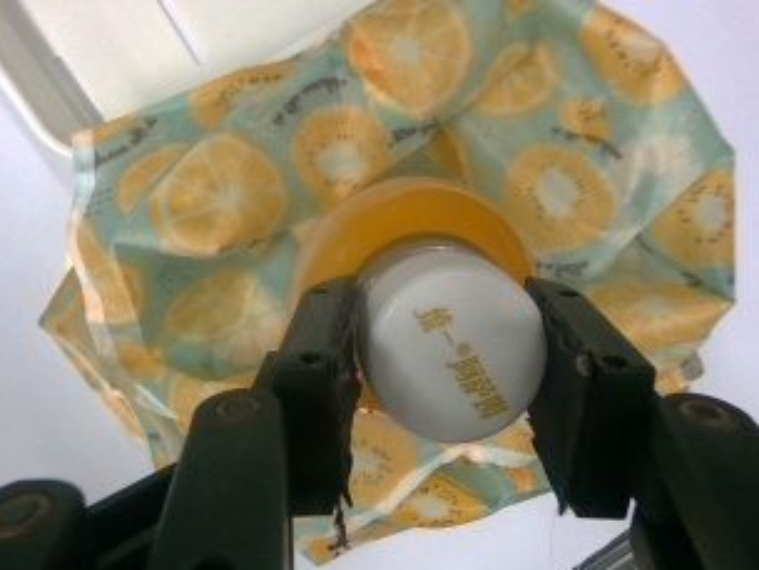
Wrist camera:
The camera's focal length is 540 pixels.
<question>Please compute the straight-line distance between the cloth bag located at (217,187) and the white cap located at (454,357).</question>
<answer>The 3D distance between the cloth bag and the white cap comes to 12.7 centimetres.</answer>
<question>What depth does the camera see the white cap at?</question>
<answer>The range from the camera to the white cap is 9.2 centimetres.</answer>
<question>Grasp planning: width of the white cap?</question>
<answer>The breadth of the white cap is about 3.2 centimetres.</answer>
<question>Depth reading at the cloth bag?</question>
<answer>From the viewpoint of this photo, the cloth bag is 18.7 centimetres away.</answer>
